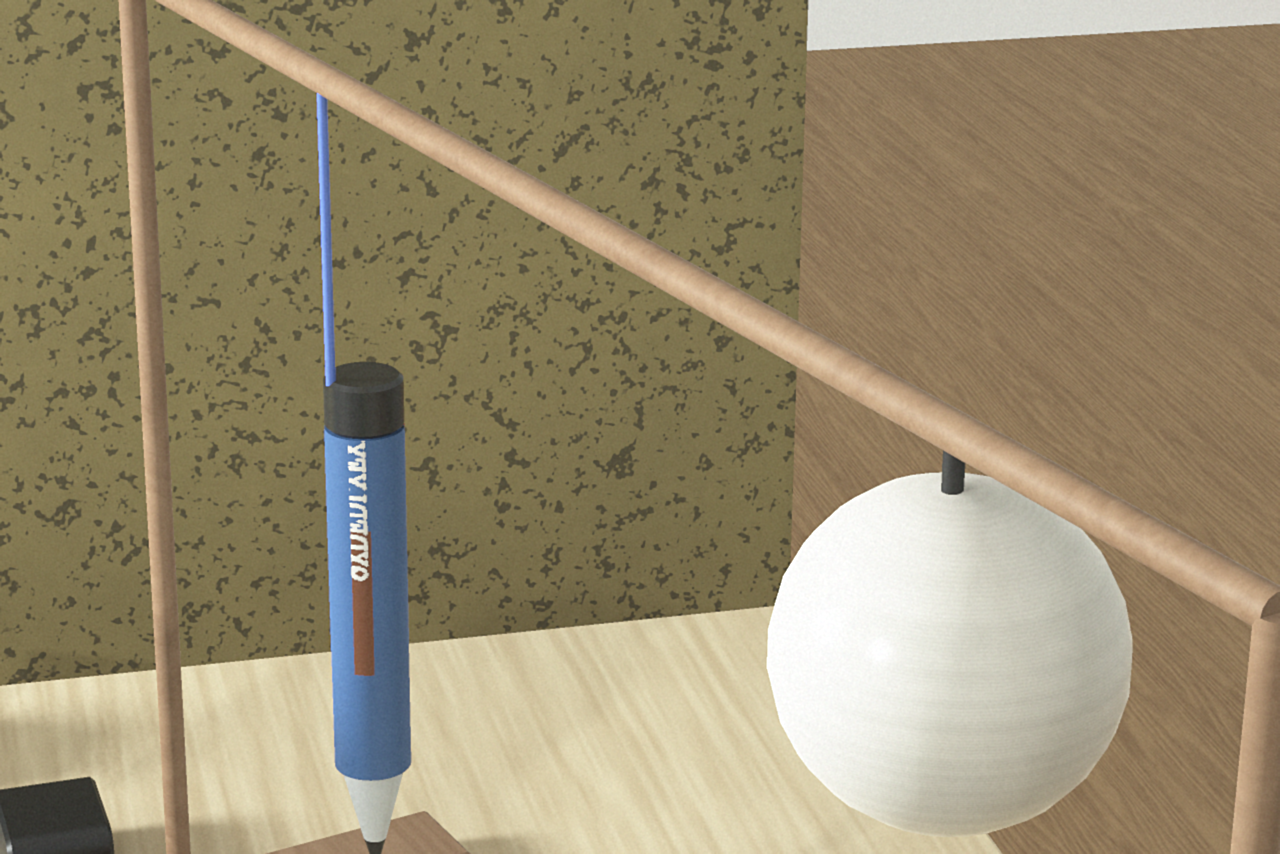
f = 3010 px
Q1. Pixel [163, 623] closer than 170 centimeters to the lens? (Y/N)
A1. Y

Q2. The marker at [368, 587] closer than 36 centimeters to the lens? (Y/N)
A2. N

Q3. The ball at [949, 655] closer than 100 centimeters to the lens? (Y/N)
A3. Y

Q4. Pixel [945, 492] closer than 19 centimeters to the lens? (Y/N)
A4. N

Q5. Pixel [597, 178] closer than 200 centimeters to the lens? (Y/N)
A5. Y

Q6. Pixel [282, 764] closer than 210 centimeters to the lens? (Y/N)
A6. Y

